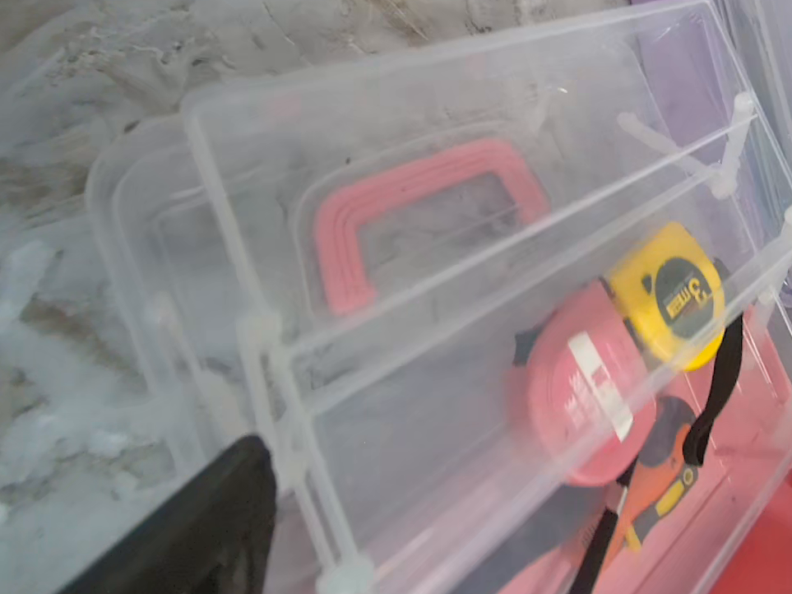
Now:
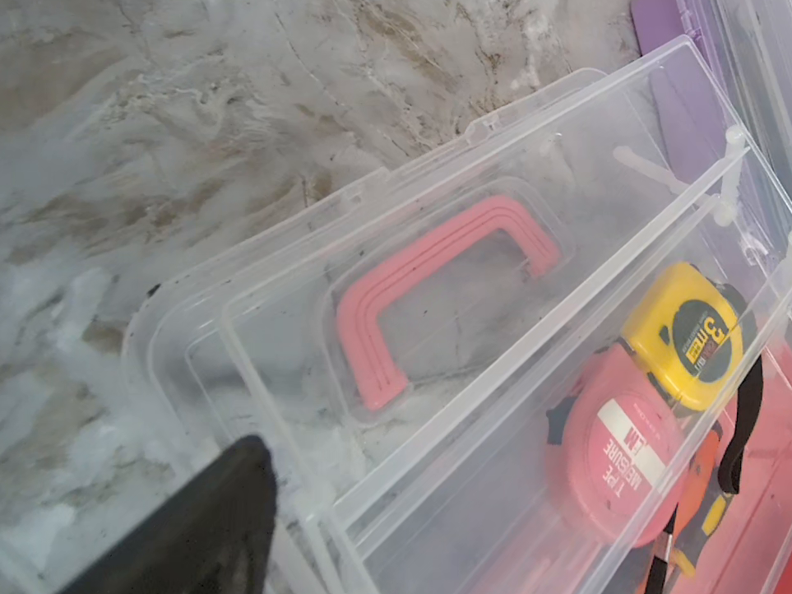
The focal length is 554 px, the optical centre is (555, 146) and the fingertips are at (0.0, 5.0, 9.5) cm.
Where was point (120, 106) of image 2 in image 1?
[69, 62]
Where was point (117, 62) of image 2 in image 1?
[65, 13]
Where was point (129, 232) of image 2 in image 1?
[77, 202]
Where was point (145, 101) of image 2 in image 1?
[98, 58]
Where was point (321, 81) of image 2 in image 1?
[297, 45]
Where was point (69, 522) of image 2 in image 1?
[0, 522]
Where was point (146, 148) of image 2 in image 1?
[98, 110]
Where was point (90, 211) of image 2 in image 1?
[31, 178]
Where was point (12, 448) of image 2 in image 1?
out of view
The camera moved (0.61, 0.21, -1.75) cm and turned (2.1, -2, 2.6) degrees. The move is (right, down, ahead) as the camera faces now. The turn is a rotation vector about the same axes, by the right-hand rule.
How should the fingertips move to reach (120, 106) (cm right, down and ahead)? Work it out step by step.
Match in image 1: (69, 62)
Lens distortion: small
Corrected for the turn = (69, 62) rotated by (-2.1, 2, -2.6) degrees = (101, 106)
Parallax in x = 101 - 120 = -19 px
Pixels from centre = 101 - 555 = -454 px
Depth = (focal length * move right - pixels from centre * move ahead) / parallax = (554 * 0.61 - (-454) * (-1.75)) / (-19) = (337.94 - 794.5) / (-19) = -456.56 / (-19) = 24.0 cm
Right of the camera = (x - centre x) * depth / focal length = (120 - 555) * 24.0 / 554 = -18.8 cm
Down from the camera = (y - centre y) * depth / focal length = (106 - 146) * 24.0 / 554 = -1.7 cm
Offset = (right, down, depth) - fingertips = (-18.8, -1.7, 24.0) - (0.0, 5.0, 9.5) = (-18.8, -6.7, 14.5) cm
Would closing now pinch that exact spot? no
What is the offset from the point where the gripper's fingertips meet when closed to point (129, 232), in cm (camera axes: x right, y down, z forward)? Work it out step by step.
Match in image 1: (77, 202)
Lens distortion: small
Corrected for the turn = (77, 202) rotated by (-2.1, 2, -2.6) degrees = (111, 241)
Parallax in x = 111 - 129 = -18 px
Pixels from centre = 111 - 555 = -444 px
Depth = (focal length * move right - pixels from centre * move ahead) / parallax = (554 * 0.61 - (-444) * (-1.75)) / (-18) = (337.94 - 777) / (-18) = -439.06 / (-18) = 24.4 cm
Right of the camera: about -18.8 cm
Down from the camera: about 3.5 cm
Offset = (right, down, depth) - fingertips = (-18.8, 3.5, 24.4) - (0.0, 5.0, 9.5) = (-18.8, -1.5, 14.9) cm
Would closing now pinch that exact spot? no
